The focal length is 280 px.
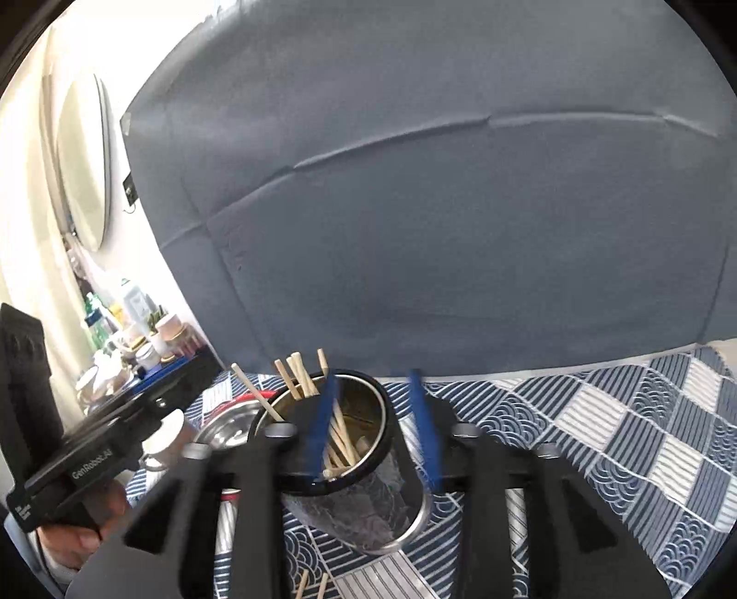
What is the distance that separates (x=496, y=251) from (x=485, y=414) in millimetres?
192

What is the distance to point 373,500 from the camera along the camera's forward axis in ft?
0.50

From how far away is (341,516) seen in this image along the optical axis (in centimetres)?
14.8

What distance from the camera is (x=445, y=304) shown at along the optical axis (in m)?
0.31

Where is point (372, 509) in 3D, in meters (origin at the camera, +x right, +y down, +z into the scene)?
(0.004, 0.137, 0.156)

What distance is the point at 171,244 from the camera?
42.1 cm

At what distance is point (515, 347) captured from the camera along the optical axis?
0.32 meters

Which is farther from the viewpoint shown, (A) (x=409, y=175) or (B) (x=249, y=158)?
(B) (x=249, y=158)

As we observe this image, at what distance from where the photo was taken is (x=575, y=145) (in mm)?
175

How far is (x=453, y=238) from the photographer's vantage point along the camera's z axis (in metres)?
0.27

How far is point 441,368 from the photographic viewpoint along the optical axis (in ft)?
1.22

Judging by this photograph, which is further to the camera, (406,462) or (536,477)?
(406,462)

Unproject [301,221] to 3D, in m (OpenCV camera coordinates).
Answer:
(-0.076, -0.098, 0.313)

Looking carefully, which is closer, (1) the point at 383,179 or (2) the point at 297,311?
(1) the point at 383,179

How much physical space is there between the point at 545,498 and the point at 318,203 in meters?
0.31

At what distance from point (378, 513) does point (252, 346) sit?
397 millimetres

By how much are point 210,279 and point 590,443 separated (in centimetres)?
59.2
